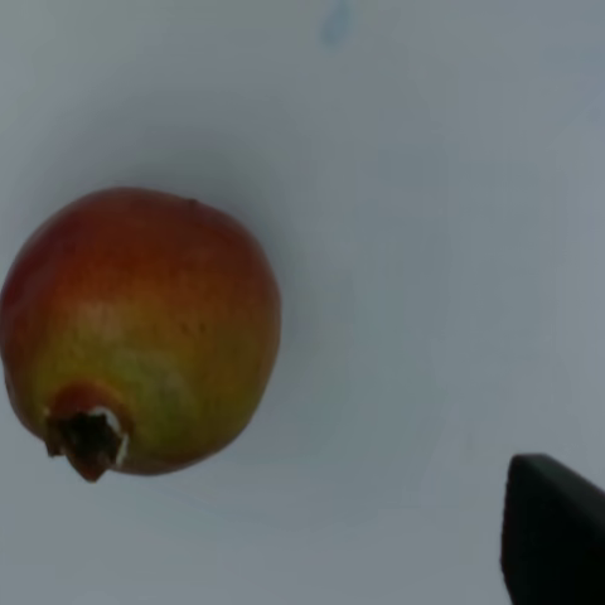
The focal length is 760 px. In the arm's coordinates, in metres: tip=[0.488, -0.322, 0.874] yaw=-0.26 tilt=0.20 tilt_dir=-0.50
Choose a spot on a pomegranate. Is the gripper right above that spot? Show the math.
Pomegranate: pixel (140, 330)
Going straight down, the gripper lands at: (179, 318)
Gap right in the image ~ -0.009 m
Gap up in the image ~ -0.001 m
Image right, in the arm's axes = (cos(yaw), sin(yaw)) = (cos(-0.26), sin(-0.26)) = (0.966, -0.257)
Image up, in the arm's axes = (-sin(yaw), cos(yaw)) = (0.257, 0.966)
Move = gap right * image right + gap up * image up = -0.009 * (0.966, -0.257) + (-0.001) * (0.257, 0.966) = (-0.009, 0.001) m
Goal = tip + move = (0.488, -0.322) + (-0.009, 0.001) = (0.479, -0.321) m
Distance to move = sqrt((-0.009)**2 + 0.001**2) = 0.009 m
Lined up (within 0.02 m)? 0.009 < 0.02, so yes
